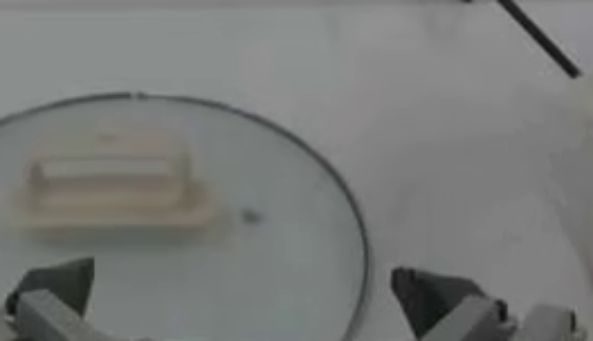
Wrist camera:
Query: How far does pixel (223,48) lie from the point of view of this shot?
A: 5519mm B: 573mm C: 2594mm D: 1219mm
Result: B
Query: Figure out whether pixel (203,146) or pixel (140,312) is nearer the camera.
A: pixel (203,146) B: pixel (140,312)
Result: B
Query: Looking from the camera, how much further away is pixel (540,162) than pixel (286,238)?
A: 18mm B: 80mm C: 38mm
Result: B
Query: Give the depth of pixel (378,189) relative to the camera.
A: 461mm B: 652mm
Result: A
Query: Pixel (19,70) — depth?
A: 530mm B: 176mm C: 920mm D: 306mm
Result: A
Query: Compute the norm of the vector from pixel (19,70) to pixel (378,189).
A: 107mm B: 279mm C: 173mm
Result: B
